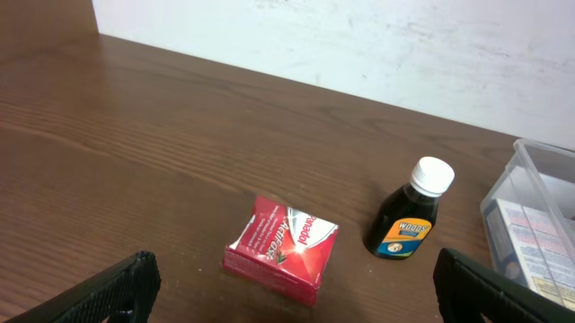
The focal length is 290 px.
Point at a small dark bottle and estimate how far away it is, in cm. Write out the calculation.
Pixel: (404, 222)
Endpoints: (390, 195), (434, 224)
Size in pixels = √((434 - 390)² + (224 - 195)²) = 53 px
Real size ≈ 4.5 cm
Distance from the camera = focal length · real size / size in pixels = 290 · 4.5 / 53 = 24.6 cm
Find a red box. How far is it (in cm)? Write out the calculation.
Pixel: (278, 254)
Endpoints: (242, 234), (325, 265)
Size in pixels = √((325 - 242)² + (265 - 234)²) = 89 px
Real size ≈ 7.5 cm
Distance from the camera = focal length · real size / size in pixels = 290 · 7.5 / 89 = 24.4 cm
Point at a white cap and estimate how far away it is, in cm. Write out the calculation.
Pixel: (432, 174)
Endpoints: (414, 168), (448, 185)
Size in pixels = √((448 - 414)² + (185 - 168)²) = 38 px
Real size ≈ 3.0 cm
Distance from the camera = focal length · real size / size in pixels = 290 · 3.0 / 38 = 22.9 cm
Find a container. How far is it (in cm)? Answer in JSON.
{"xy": [527, 205], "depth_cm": 28.1}
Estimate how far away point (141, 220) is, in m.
0.287
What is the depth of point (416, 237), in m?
0.273
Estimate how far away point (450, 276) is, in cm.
8.6
